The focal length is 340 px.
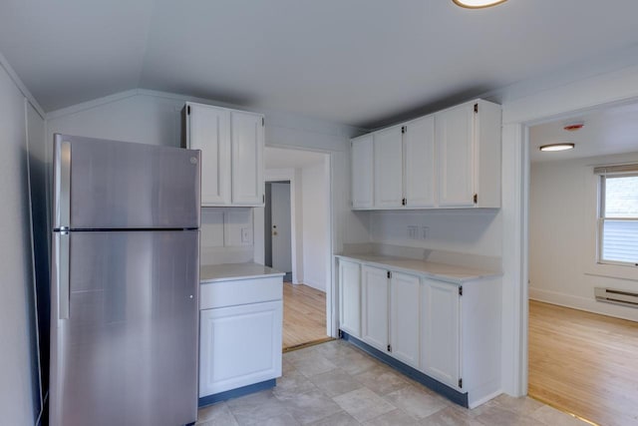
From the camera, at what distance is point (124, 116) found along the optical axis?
2.52 m

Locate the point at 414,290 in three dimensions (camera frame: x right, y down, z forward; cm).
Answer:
(73, 60, 264)

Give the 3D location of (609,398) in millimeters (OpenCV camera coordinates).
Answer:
(2091, 1334, 2480)

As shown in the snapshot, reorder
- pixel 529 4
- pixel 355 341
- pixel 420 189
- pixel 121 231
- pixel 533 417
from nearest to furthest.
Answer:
pixel 529 4 → pixel 121 231 → pixel 533 417 → pixel 420 189 → pixel 355 341

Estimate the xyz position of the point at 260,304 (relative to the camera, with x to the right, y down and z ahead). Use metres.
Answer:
(-0.42, 0.66, 2.48)

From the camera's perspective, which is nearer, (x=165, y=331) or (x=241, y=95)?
(x=165, y=331)

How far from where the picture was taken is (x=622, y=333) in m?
3.87

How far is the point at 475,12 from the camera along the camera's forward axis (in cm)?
157

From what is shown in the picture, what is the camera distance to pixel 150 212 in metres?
1.89

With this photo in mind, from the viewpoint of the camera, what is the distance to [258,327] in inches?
97.2

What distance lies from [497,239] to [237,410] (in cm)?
220

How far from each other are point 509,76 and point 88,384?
10.1 feet

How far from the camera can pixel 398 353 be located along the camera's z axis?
2.81 meters

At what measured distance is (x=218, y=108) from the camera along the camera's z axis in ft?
8.32

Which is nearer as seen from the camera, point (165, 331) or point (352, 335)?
point (165, 331)

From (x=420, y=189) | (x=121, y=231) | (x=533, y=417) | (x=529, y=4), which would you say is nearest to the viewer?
(x=529, y=4)

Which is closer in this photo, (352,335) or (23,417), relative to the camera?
(23,417)

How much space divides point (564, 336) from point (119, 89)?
4.83 metres

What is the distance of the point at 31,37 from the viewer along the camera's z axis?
1.43m

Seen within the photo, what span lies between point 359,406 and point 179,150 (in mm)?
2032

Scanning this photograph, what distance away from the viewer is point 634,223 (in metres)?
4.44

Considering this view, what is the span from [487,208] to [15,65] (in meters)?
2.85

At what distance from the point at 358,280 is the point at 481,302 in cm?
114
